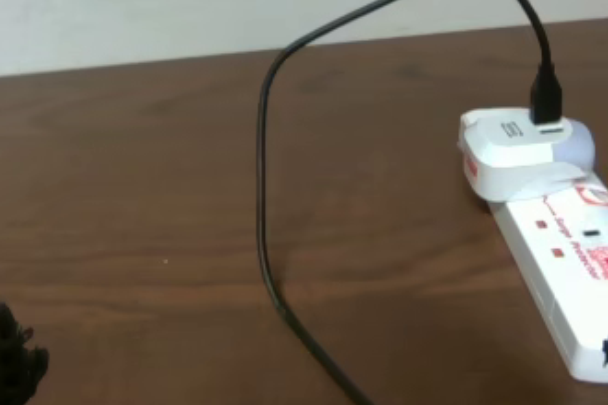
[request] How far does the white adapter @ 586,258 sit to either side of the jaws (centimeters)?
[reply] 13.5 centimeters to the right
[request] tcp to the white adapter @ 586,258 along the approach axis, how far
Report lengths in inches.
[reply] 6.7 inches
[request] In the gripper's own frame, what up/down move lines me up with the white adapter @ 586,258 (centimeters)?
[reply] 10.5 centimeters down
